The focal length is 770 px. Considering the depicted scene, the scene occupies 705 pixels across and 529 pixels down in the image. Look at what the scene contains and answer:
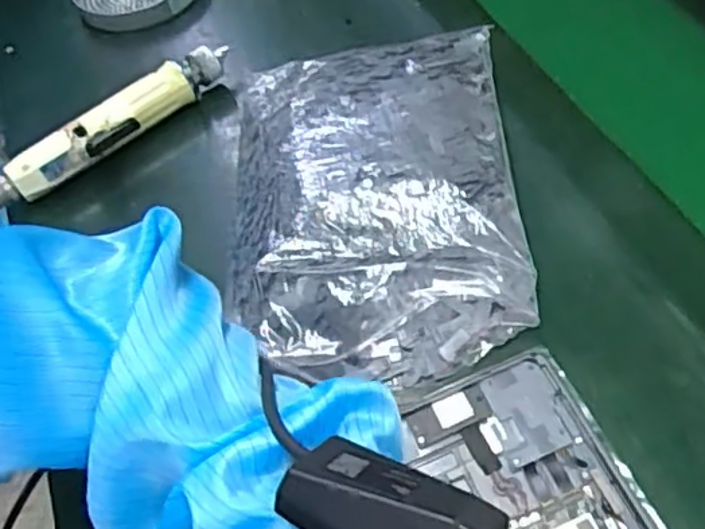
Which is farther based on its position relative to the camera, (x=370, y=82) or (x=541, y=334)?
(x=370, y=82)

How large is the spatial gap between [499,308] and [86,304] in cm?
22.1

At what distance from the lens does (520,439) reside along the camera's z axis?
0.364 metres

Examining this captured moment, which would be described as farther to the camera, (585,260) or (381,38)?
(381,38)

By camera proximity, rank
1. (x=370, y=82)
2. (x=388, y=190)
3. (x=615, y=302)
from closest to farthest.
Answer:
1. (x=615, y=302)
2. (x=388, y=190)
3. (x=370, y=82)

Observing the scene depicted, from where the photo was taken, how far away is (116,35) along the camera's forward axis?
2.204ft

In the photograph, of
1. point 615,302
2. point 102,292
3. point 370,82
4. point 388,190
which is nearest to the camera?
point 102,292

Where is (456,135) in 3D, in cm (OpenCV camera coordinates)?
(6.7, -8.3, 48.8)

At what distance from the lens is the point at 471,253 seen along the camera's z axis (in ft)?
1.458

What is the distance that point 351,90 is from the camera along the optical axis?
53.9cm

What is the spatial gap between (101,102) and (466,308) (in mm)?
311

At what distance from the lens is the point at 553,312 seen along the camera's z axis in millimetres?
422

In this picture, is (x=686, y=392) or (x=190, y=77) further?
(x=190, y=77)

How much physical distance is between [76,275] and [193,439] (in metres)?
0.098

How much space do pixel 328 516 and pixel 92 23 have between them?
0.566 meters

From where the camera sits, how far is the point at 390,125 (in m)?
0.497

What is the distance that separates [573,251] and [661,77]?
230 millimetres

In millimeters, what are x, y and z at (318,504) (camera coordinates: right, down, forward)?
(-11, 75, 242)

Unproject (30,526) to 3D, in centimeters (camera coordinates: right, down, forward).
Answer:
(-48.7, 39.7, 119.6)

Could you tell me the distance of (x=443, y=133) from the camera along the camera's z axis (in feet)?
1.603

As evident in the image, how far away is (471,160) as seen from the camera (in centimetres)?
47.7

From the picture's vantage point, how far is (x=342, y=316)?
43.7 centimetres

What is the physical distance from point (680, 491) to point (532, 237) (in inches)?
6.59
